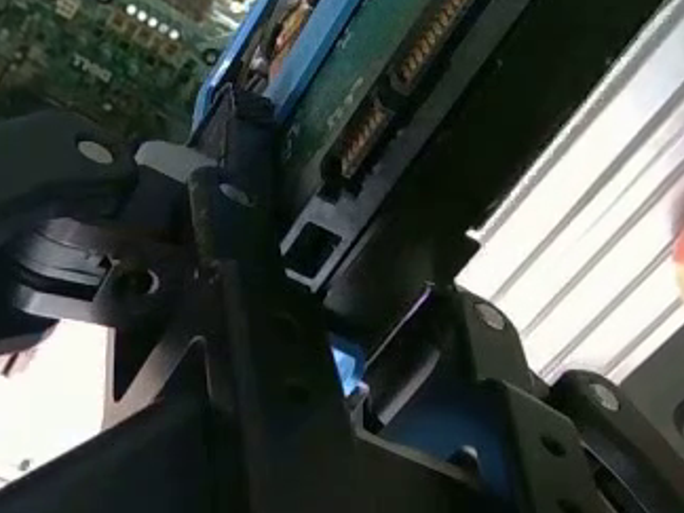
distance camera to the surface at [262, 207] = 0.119 m
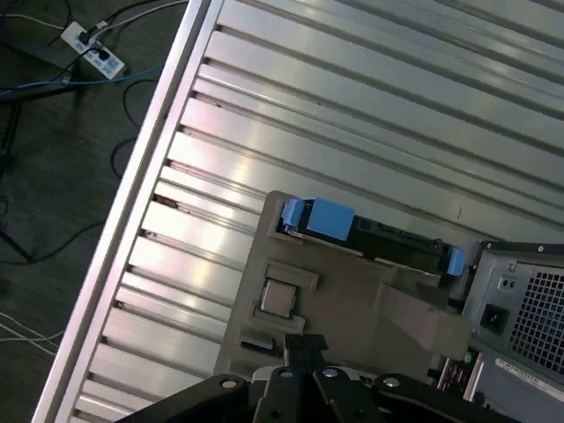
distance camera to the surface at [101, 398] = 0.365 m
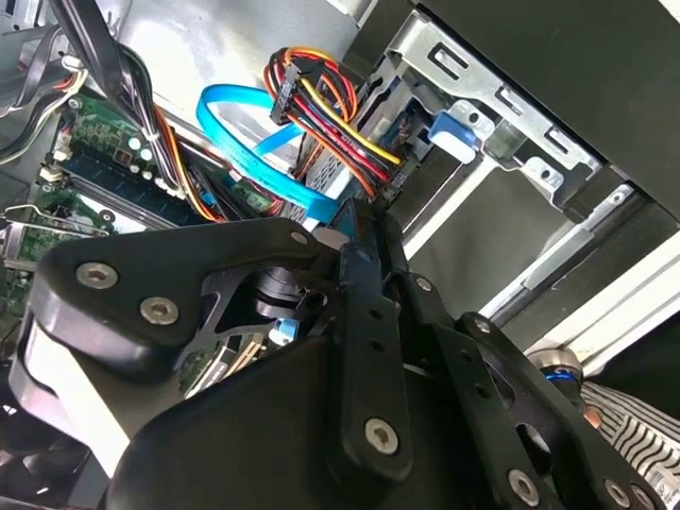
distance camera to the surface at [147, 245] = 0.082 m
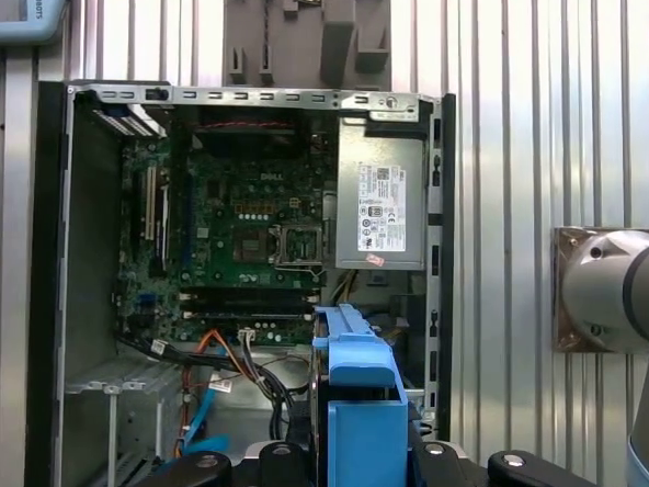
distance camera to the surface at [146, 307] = 0.512 m
